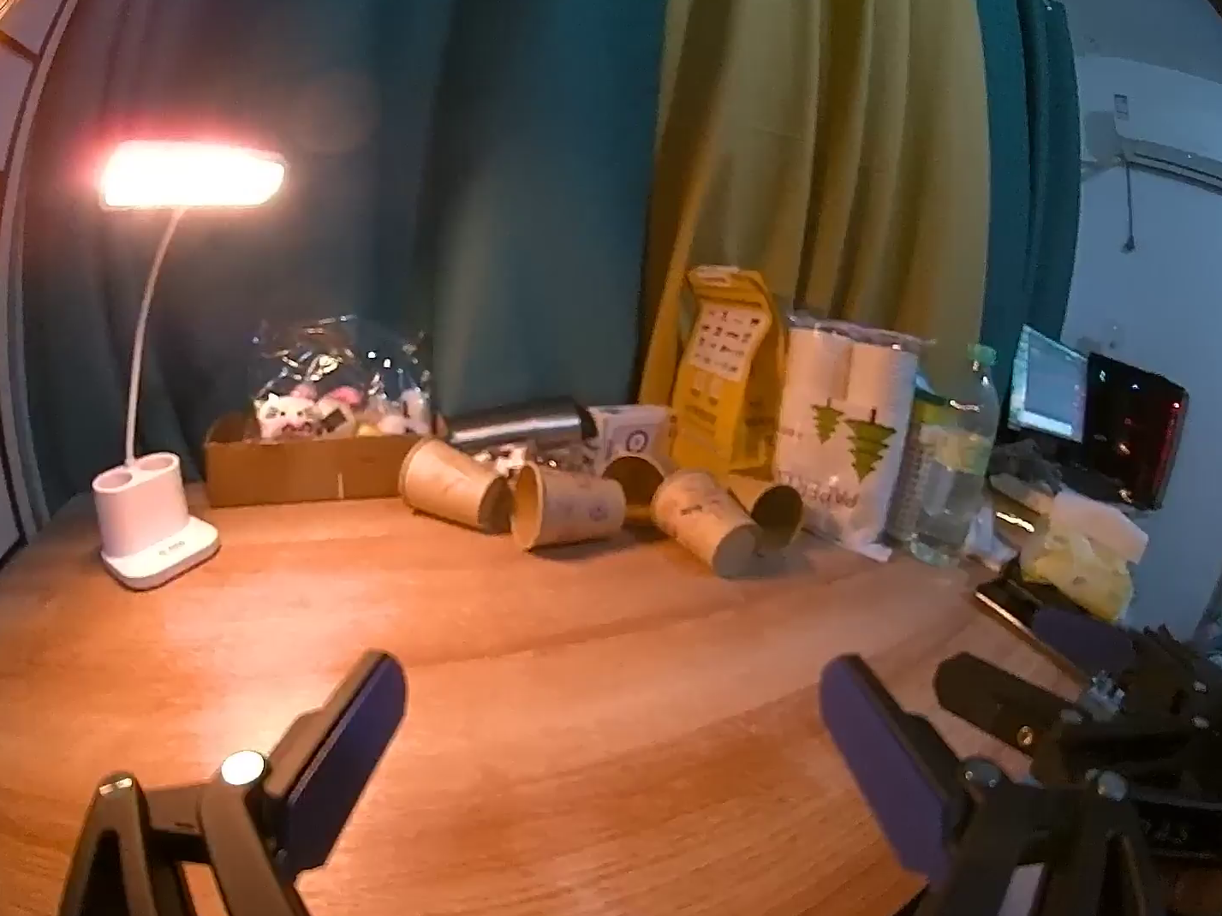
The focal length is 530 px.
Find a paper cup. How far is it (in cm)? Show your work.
Location: (444, 482)
Edges: (447, 519), (467, 455)
Apparent size = √((467 - 447)² + (519 - 455)²) = 67 px
Real size ≈ 6.0 cm
Depth = focal length · real size / apparent size = 530 · 6.0 / 67 = 47.5 cm
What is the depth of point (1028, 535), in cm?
47.5
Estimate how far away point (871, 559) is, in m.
0.49
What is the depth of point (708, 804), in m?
0.22
